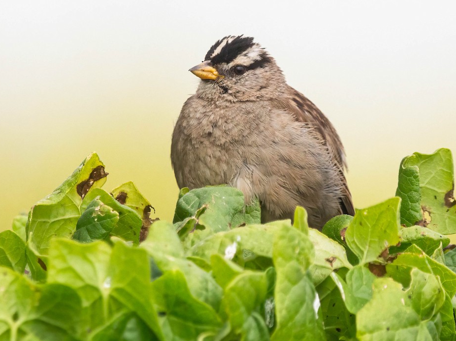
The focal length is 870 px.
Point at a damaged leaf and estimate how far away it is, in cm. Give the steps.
Position in the image: (430, 192)
Edges: (417, 152), (443, 234)
Size in the image = sqrt((443 - 417)^2 + (234 - 152)^2) = 86 px
Real size ≈ 3.2 cm
Distance from the camera = focal length * real size / size in the image = 870 * 3.2 / 86 = 32.4 cm
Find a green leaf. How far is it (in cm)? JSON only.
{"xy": [298, 301], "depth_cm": 25.6}
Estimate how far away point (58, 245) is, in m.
0.249
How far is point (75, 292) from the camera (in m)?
0.248
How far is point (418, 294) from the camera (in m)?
0.269
